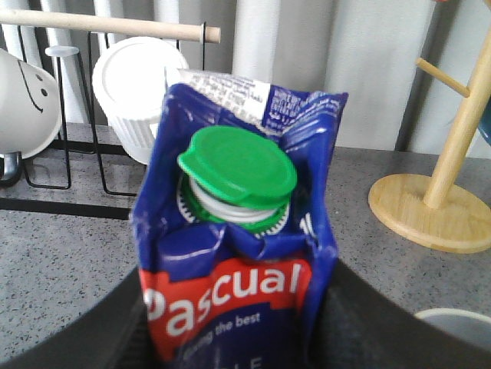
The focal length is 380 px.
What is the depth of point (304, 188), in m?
0.092
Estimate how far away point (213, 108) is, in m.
0.099
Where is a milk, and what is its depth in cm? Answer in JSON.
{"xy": [230, 254], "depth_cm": 8.1}
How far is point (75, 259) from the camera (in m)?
0.325
